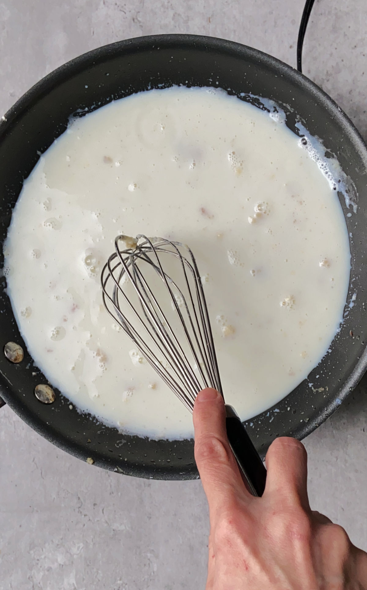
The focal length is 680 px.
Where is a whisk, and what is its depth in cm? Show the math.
Location: (173, 328)
Opposite edges: (122, 236), (262, 493)
Apparent span = √((262 − 122)² + (493 − 236)²) = 293 px
Real span ≈ 20.6 cm
Distance from the camera = focal length × real span ÷ apparent span = 680 × 20.6 ÷ 293 = 47.8 cm
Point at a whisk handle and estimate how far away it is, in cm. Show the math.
Location: (245, 453)
Opposite edges: (226, 403), (262, 494)
Apparent span = √((262 − 226)² + (494 − 403)²) = 98 px
Real span ≈ 5.1 cm
Distance from the camera = focal length × real span ÷ apparent span = 680 × 5.1 ÷ 98 = 35.4 cm
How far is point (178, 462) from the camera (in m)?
0.482
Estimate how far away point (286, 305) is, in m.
0.479
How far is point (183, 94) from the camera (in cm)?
49.5
